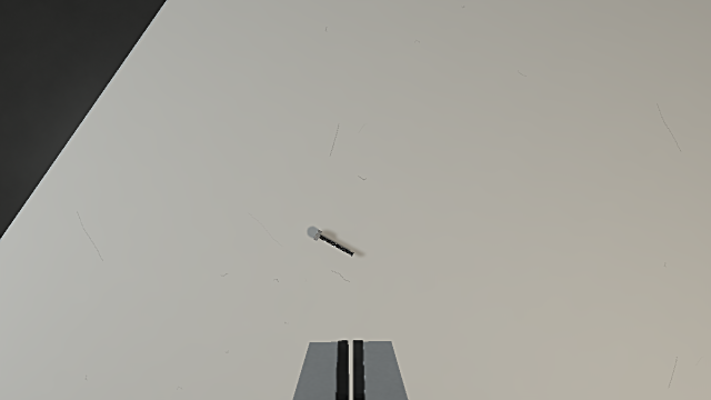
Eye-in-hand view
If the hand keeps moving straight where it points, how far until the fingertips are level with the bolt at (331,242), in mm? 262
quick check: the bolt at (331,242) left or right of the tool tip left
